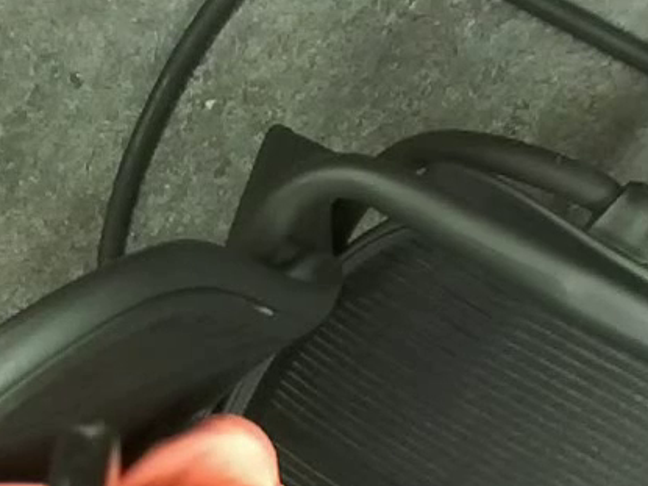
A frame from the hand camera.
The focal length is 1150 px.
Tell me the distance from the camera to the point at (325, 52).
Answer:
around 1.24 metres
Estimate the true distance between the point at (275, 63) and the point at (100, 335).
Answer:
around 0.90 metres
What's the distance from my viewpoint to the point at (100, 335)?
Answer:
around 0.38 metres
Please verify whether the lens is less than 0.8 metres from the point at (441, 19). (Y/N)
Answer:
N
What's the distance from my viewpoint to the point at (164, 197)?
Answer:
around 1.32 metres
